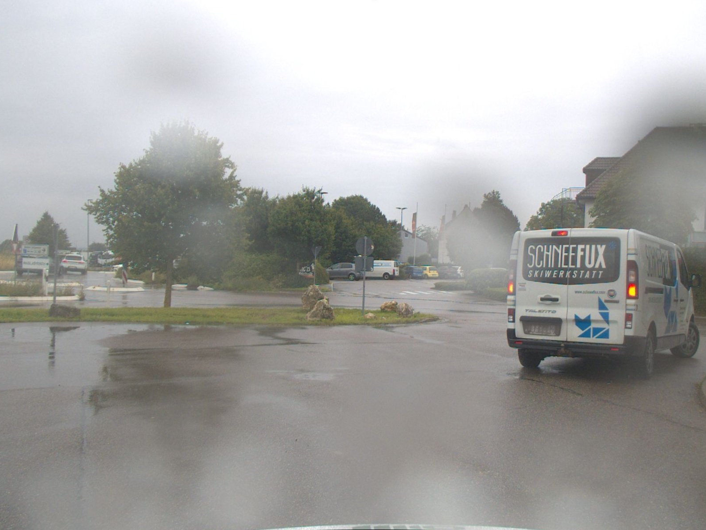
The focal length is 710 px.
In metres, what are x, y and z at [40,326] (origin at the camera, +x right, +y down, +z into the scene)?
(-6.43, 1.21, 14.83)

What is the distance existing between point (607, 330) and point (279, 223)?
3878 centimetres

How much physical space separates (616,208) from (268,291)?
67.2 feet

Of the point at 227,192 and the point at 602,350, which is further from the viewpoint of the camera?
the point at 227,192

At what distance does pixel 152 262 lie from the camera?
2150cm

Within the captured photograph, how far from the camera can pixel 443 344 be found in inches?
524

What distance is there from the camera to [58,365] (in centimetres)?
992

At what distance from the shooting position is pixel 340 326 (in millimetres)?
17799

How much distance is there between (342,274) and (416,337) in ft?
167

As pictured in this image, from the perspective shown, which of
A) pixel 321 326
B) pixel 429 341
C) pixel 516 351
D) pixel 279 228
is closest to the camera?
pixel 516 351

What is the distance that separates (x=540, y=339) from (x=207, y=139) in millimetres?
15364

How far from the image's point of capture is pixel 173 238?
21.4 m

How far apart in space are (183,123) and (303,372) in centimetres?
1419

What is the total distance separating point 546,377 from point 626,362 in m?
1.07

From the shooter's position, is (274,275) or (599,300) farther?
(274,275)

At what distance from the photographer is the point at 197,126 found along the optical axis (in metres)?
22.5

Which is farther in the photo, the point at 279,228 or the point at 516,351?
the point at 279,228

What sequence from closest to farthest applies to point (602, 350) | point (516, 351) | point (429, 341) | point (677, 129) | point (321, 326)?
1. point (602, 350)
2. point (516, 351)
3. point (429, 341)
4. point (321, 326)
5. point (677, 129)

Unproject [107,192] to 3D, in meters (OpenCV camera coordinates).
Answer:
(-7.23, -2.02, 21.14)

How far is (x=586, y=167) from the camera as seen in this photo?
57.1 m

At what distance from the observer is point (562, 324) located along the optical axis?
9.53 m

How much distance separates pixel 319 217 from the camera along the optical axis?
156ft

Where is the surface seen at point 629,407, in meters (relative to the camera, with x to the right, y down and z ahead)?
(3.07, 1.50, 7.82)
